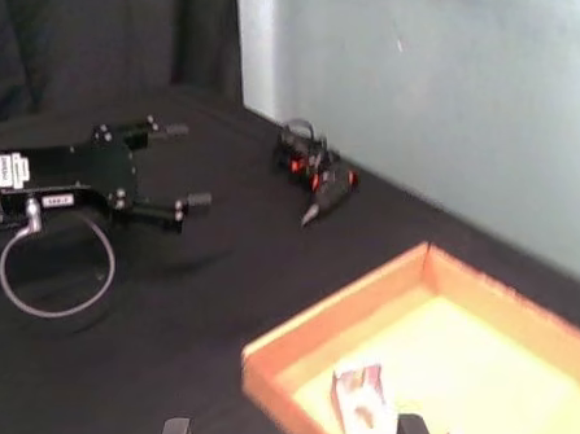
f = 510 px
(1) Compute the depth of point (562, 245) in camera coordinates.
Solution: 31.0 inches
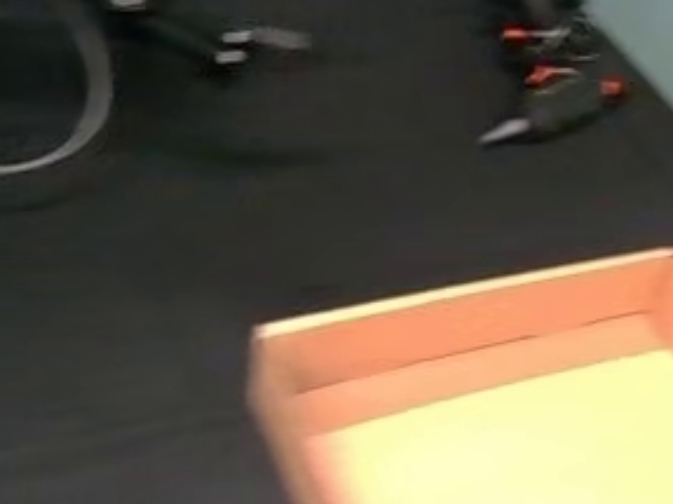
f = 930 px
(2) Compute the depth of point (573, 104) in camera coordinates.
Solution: 20.9 inches
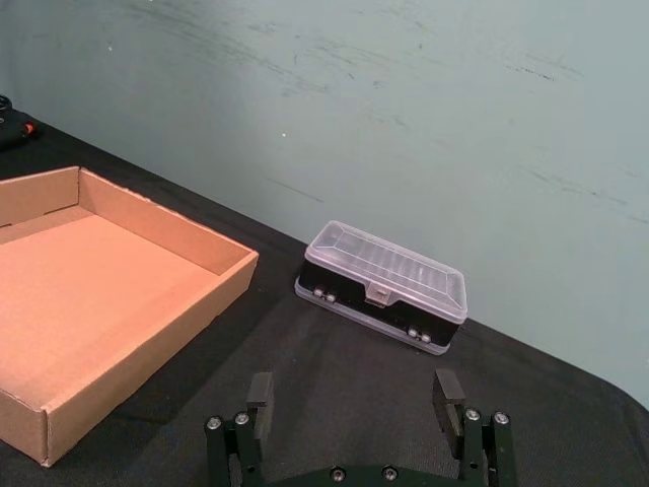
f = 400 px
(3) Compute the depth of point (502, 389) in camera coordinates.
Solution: 14.3 inches
